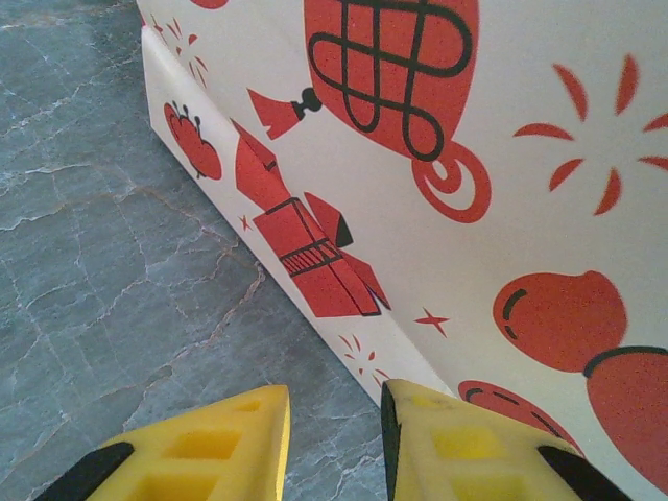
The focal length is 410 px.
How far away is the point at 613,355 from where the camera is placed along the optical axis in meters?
0.068

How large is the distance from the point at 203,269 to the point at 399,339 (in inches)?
3.68

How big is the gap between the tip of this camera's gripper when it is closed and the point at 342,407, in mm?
80

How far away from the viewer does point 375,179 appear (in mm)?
87

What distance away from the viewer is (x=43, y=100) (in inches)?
7.19

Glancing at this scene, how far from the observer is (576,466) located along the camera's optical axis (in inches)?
2.26

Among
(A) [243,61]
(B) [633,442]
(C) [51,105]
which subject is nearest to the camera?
(B) [633,442]

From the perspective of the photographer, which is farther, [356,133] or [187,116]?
[187,116]

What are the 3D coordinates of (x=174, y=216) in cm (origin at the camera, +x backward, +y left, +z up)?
(-17.9, 6.7, 1.5)

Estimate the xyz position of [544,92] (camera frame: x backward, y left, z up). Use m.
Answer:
(-0.053, -0.028, 0.021)

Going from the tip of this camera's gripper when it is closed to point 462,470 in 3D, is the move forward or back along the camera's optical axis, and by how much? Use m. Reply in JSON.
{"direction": "back", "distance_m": 0.036}

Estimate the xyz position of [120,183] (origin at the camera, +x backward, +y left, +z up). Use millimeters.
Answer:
(-178, 91, 30)

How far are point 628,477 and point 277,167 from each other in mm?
107

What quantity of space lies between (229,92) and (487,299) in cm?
8.6

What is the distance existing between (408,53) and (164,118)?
0.126 meters

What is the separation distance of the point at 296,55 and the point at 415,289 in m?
0.058

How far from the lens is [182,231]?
0.583 feet

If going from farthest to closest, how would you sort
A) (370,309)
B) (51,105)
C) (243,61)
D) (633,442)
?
1. (51,105)
2. (370,309)
3. (243,61)
4. (633,442)

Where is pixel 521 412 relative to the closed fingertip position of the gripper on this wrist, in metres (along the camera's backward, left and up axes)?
(-0.001, -0.044, -0.003)

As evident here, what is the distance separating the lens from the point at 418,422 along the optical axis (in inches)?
2.78

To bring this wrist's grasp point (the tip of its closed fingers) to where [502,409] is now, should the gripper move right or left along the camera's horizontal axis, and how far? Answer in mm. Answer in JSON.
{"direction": "right", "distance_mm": 41}

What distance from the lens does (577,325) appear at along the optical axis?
7.0 cm

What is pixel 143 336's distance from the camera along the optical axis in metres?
0.158

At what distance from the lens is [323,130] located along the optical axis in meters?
0.090

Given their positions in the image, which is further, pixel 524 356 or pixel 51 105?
pixel 51 105

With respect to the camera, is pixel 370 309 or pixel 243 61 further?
pixel 370 309

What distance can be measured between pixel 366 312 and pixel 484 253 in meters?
0.055
